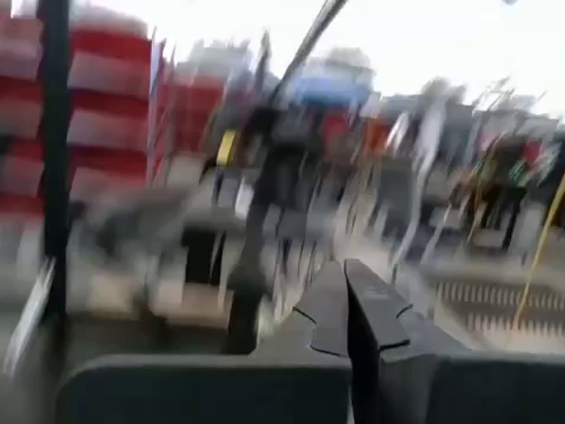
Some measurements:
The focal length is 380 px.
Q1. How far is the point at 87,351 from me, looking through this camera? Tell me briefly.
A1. The camera sees the point at 87,351 at a depth of 2.4 feet.

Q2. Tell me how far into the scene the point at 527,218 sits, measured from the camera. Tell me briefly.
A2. The range from the camera to the point at 527,218 is 12.9 feet.

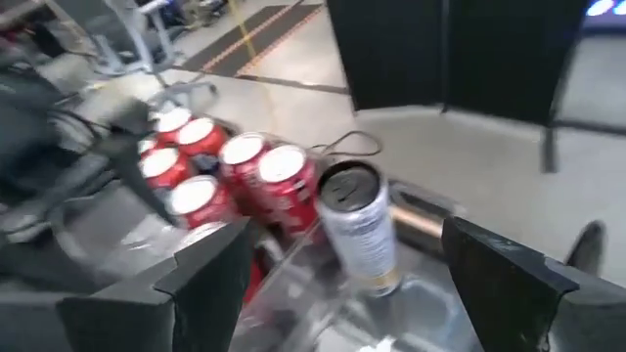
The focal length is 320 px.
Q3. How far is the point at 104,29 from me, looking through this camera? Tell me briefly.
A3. The camera sees the point at 104,29 at a depth of 7.4 feet.

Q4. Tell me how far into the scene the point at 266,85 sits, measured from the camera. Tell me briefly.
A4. The range from the camera to the point at 266,85 is 8.7 feet.

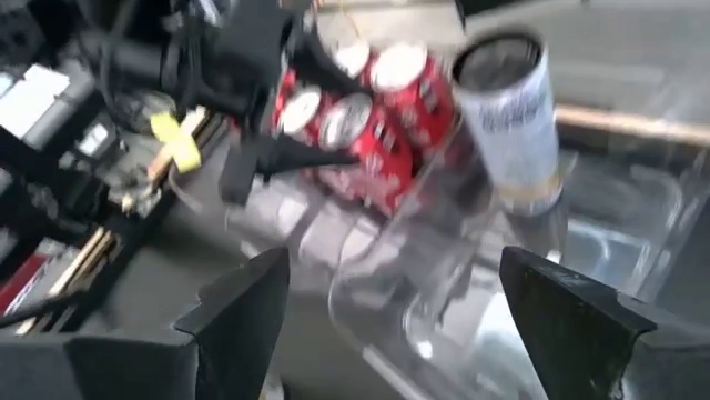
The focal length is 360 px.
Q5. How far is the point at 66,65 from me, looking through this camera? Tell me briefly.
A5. The camera sees the point at 66,65 at a depth of 0.8 feet.

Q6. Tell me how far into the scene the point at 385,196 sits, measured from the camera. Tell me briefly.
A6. The range from the camera to the point at 385,196 is 1.2 feet.

